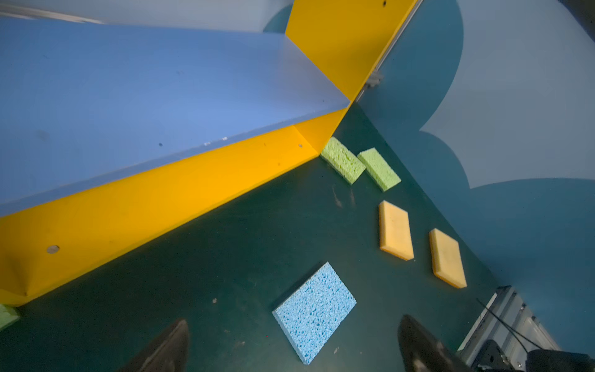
Exercise: find the lateral displacement from the fingertips to the blue sponge. Answer in inches. right by 1.3 inches
So how far away from us is the blue sponge in this picture? Answer in inches. 11.9 inches
